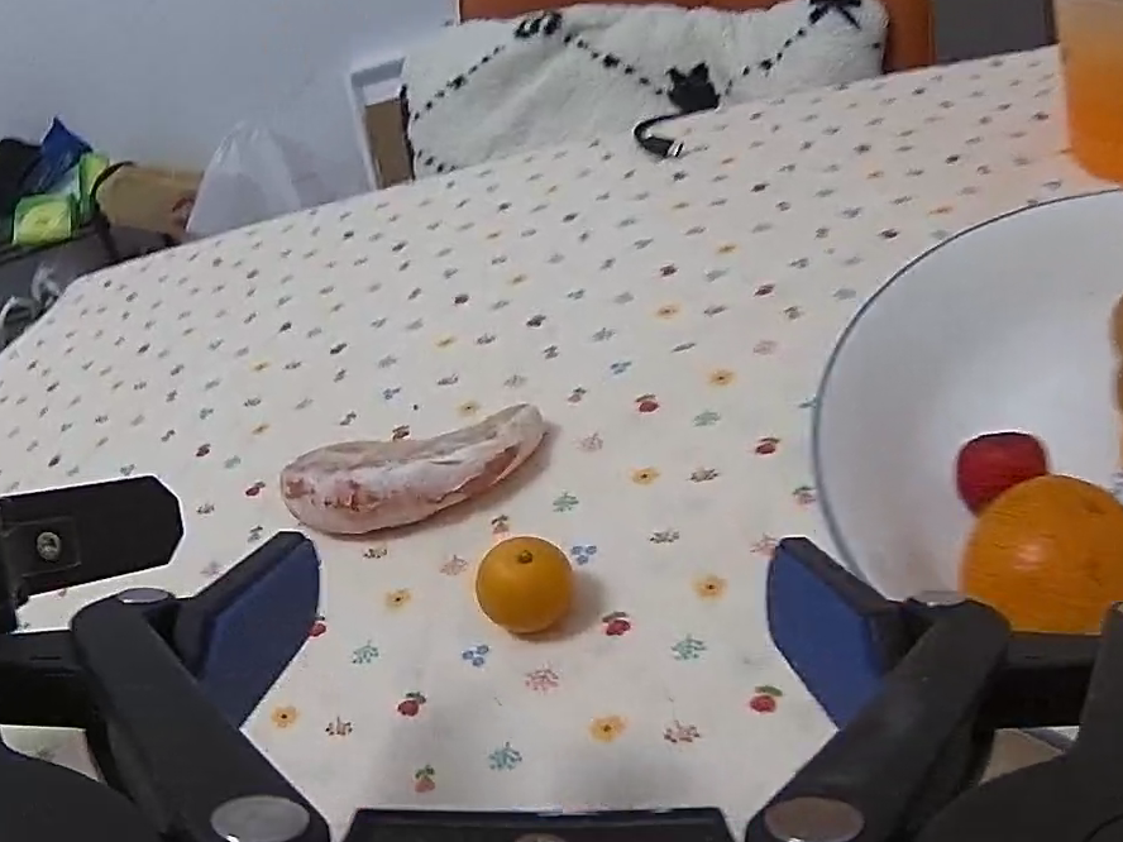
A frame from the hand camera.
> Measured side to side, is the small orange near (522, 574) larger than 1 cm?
Yes
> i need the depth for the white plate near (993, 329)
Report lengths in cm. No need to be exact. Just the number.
25
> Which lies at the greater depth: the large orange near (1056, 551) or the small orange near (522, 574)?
small orange
